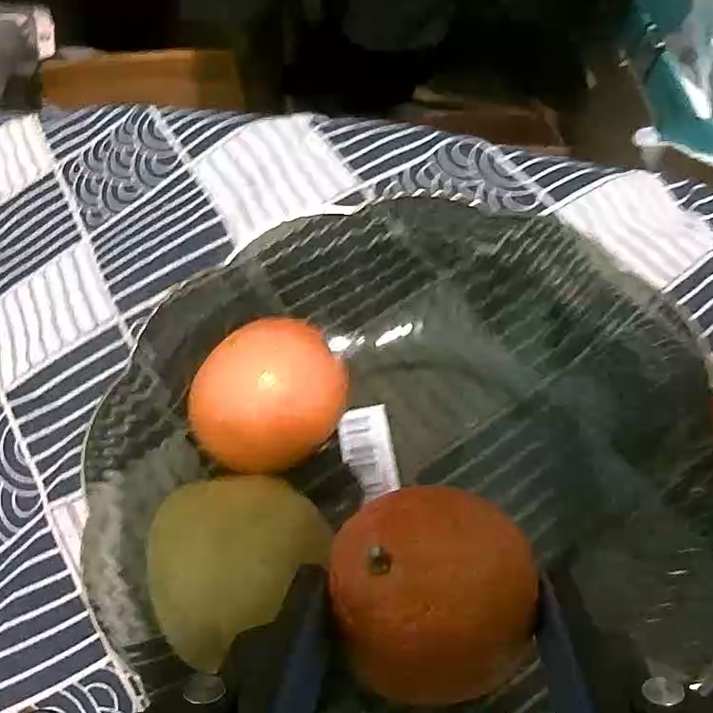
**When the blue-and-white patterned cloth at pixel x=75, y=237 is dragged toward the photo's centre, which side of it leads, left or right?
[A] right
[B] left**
A

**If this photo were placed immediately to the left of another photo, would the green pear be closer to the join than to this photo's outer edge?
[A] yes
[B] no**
B

